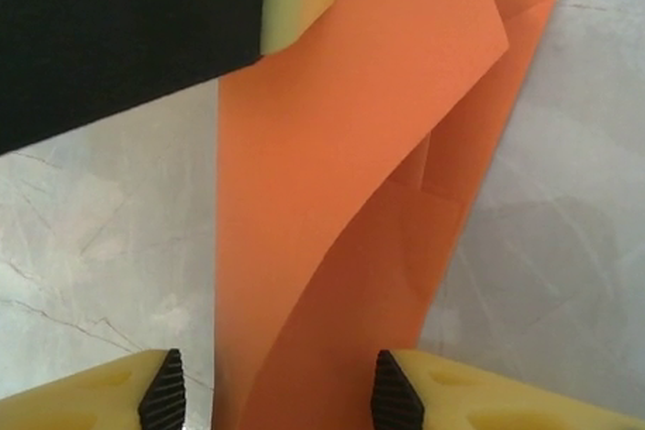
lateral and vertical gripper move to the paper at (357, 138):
1.3 centimeters right, 3.6 centimeters up
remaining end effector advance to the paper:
1.7 centimeters
